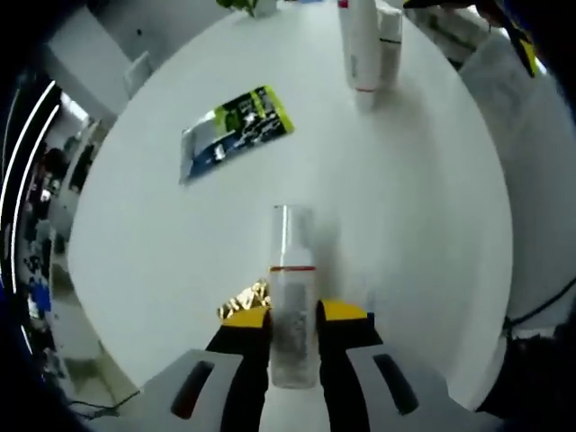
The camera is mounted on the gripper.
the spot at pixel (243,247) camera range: 17 centimeters
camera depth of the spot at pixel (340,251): 16 centimeters
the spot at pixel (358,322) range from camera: 8 centimeters
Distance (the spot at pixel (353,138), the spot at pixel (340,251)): 12 centimeters
